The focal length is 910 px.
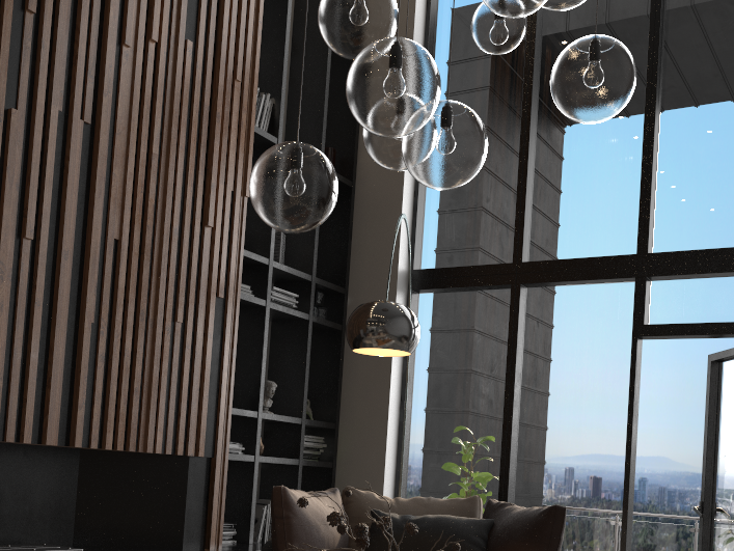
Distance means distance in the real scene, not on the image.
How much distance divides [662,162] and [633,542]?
5.50 metres

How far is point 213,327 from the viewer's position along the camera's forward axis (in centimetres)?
534

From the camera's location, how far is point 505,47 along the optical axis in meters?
2.91

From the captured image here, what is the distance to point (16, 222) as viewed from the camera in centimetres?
424

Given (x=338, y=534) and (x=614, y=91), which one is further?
(x=338, y=534)

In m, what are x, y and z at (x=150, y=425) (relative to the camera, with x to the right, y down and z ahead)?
(-1.17, 0.81, 4.83)

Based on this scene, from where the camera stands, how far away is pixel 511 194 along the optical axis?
22.2 feet

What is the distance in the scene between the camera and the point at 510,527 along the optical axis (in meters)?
4.31

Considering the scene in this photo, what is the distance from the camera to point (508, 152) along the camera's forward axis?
6848mm

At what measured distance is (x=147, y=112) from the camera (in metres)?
5.03

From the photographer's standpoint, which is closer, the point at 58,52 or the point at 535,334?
the point at 58,52

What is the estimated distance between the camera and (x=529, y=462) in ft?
20.4

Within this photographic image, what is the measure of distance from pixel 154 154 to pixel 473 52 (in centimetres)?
305

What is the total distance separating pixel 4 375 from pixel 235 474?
2157 mm

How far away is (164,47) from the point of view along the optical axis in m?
5.18

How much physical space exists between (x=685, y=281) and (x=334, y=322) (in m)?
2.50

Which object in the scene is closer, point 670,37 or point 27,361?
point 27,361

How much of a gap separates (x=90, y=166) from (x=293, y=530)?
2.09 metres

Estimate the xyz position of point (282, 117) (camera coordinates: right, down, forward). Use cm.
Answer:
(-57, -104, 639)

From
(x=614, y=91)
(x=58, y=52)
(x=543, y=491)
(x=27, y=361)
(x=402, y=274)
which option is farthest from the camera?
(x=402, y=274)

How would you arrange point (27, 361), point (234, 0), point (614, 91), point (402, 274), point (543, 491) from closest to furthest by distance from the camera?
point (614, 91) → point (27, 361) → point (234, 0) → point (543, 491) → point (402, 274)

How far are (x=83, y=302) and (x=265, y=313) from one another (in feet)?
5.61

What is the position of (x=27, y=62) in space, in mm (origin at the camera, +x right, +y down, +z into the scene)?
(-1573, -969, 4393)
